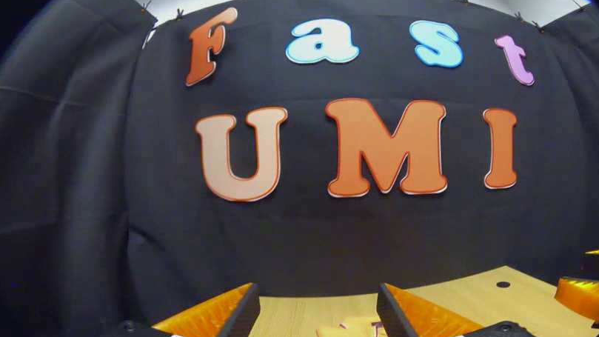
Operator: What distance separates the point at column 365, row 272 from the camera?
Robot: 56.2 cm
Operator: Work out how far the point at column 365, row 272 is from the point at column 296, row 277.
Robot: 19.0 cm
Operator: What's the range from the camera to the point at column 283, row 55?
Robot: 59.7 cm
